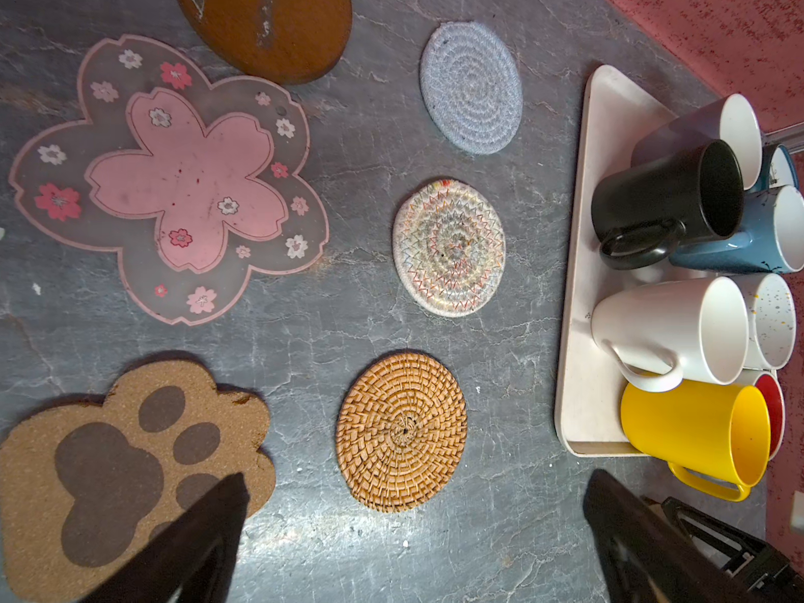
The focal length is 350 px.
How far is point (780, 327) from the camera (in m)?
0.36
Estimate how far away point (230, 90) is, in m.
0.22
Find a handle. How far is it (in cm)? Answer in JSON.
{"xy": [713, 489], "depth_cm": 34.6}
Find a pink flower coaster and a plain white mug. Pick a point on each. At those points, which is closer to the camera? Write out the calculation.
Pink flower coaster: at (170, 181), depth: about 20.1 cm
Plain white mug: at (672, 328), depth: about 27.7 cm
Compare the depths: 20.1 < 27.7
Closer: pink flower coaster
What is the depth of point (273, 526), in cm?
22.0
